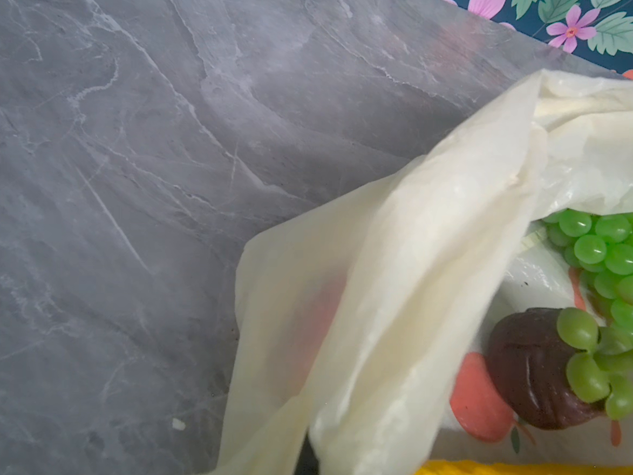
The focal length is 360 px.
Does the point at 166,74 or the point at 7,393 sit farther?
the point at 166,74

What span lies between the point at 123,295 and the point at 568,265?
299 millimetres

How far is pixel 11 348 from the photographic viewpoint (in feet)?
0.526

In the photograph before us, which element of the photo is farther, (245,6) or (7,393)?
(245,6)

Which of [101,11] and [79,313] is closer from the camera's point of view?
[79,313]

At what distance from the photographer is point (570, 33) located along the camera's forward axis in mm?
433

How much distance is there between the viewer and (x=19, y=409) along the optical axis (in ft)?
0.503

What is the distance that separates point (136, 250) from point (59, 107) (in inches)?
3.73

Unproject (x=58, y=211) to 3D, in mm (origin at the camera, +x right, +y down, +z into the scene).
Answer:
(-127, -12, 187)

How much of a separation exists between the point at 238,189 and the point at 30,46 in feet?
0.481

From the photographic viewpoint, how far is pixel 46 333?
16.6 centimetres

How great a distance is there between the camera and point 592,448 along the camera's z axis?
8.29 inches

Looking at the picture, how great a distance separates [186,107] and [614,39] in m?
0.533

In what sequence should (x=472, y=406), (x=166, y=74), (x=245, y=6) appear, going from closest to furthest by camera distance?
1. (x=472, y=406)
2. (x=166, y=74)
3. (x=245, y=6)

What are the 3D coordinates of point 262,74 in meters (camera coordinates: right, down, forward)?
(-0.039, -0.112, 0.263)

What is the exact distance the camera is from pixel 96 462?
0.153 metres

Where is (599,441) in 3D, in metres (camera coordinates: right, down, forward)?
(0.170, 0.114, 0.212)

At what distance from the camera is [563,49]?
0.451m

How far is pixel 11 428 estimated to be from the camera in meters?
0.150

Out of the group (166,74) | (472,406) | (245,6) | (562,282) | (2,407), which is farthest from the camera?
(245,6)

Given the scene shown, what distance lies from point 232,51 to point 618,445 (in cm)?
34.6

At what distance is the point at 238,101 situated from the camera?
9.69 inches

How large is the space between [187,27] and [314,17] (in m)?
0.109
